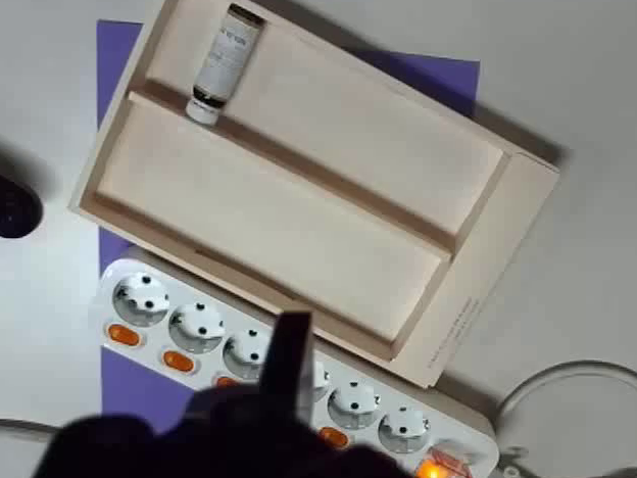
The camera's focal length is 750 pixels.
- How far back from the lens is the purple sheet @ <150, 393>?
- Around 0.592 m.
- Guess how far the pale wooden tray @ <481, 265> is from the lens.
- Close to 0.517 m.
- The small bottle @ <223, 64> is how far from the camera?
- It's about 0.491 m away.
